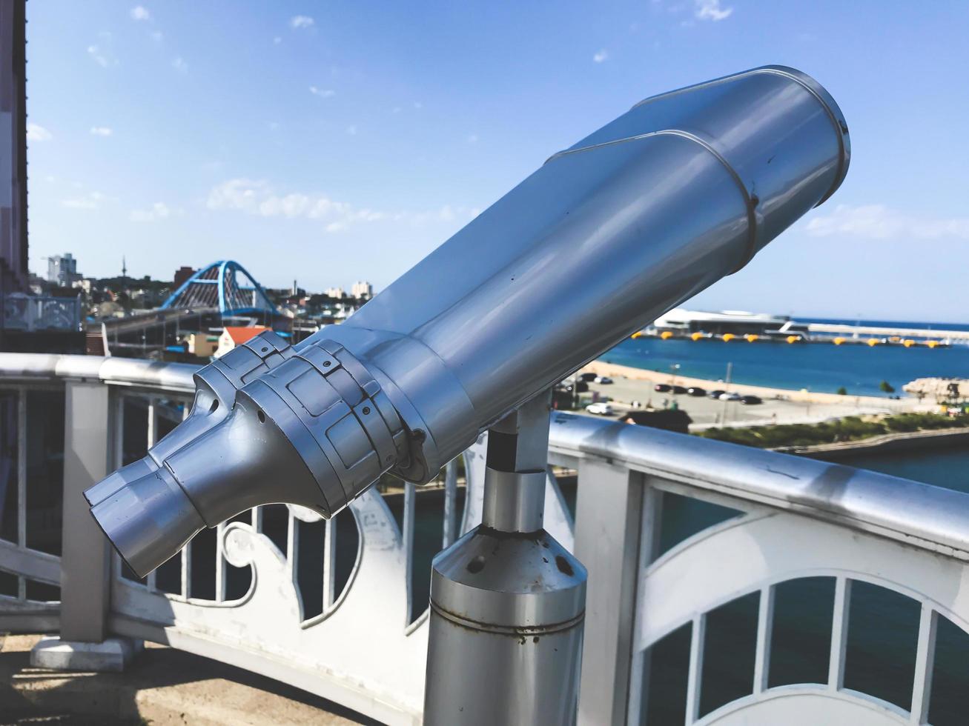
[request] longest dimension the railing vertical bar at x=22, y=482
[reply] ~2.6 ft
[request] How much distance separates the camera from the railing vertical bar at x=22, y=482?
[reply] ~11.6 ft
